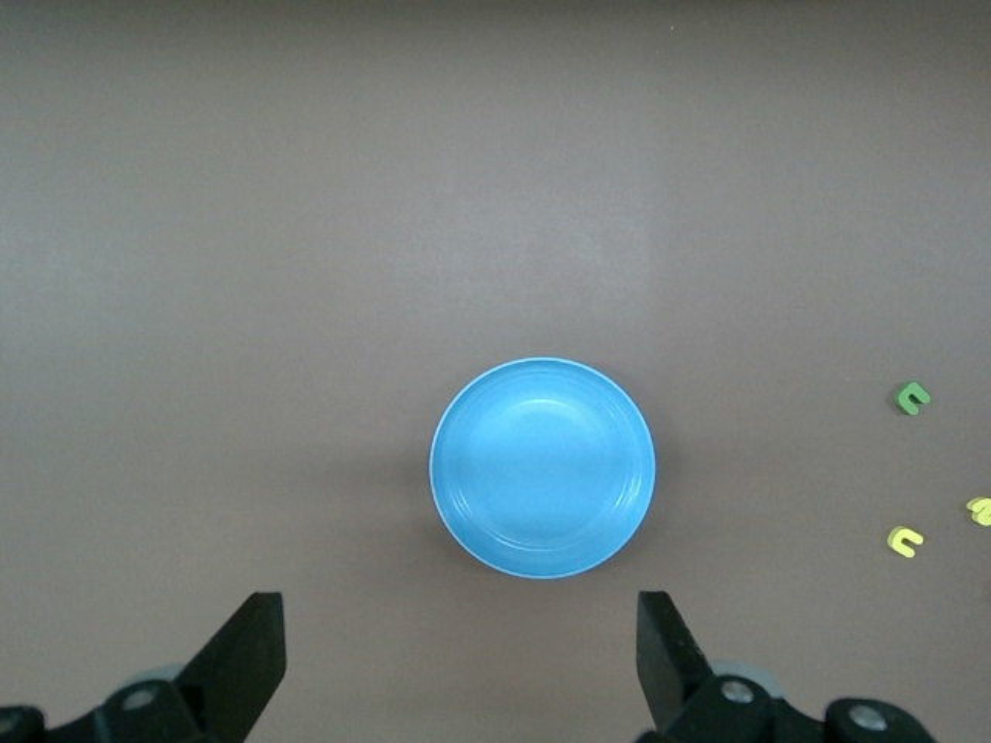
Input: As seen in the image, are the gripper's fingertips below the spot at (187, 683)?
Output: no
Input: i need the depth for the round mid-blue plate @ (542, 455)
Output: 21.3 inches
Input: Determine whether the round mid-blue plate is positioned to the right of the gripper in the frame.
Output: yes
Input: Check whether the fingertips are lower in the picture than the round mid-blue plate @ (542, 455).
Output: yes
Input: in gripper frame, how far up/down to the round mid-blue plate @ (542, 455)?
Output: 1.6 inches down
